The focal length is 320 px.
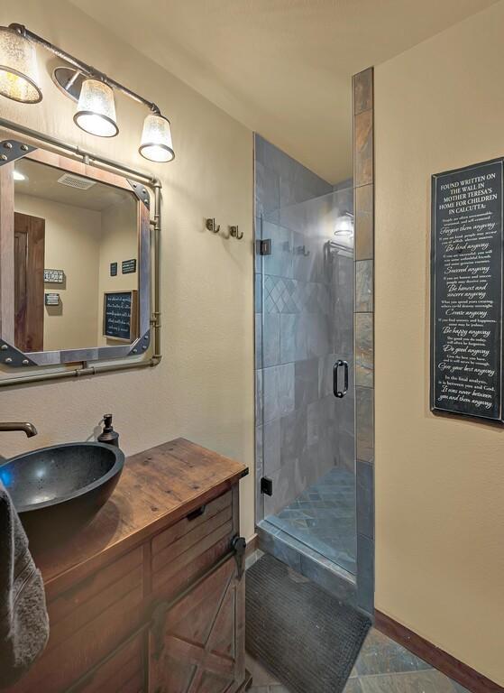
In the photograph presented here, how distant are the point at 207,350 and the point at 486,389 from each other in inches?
49.1

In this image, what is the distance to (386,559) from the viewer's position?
1.51 m

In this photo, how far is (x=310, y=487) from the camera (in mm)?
2498

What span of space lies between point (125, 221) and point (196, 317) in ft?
1.78

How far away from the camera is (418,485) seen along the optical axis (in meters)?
1.40

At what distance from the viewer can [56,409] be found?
1.17 meters

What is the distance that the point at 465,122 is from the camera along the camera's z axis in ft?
4.12

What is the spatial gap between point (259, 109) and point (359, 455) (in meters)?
1.92

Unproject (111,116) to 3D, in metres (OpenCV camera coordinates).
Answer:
(-0.48, -0.79, 1.10)

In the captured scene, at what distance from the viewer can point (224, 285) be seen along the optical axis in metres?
1.82

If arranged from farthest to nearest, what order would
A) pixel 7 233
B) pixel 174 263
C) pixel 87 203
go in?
pixel 174 263, pixel 87 203, pixel 7 233

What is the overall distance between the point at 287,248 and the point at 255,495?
65.4 inches

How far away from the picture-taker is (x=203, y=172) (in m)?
1.67

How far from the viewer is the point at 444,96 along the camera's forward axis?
1.30 meters

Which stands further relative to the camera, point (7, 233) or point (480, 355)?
point (480, 355)

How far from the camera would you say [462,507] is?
1299 millimetres

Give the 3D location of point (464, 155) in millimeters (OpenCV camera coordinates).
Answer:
(831, -745, 1259)

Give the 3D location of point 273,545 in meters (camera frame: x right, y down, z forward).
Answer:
(0.13, 1.21, 1.96)

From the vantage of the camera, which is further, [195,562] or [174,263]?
[174,263]

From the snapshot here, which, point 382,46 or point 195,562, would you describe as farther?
point 382,46

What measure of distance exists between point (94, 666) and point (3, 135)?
4.98ft

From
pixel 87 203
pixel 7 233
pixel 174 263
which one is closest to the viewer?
pixel 7 233

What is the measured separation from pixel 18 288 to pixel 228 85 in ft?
4.56
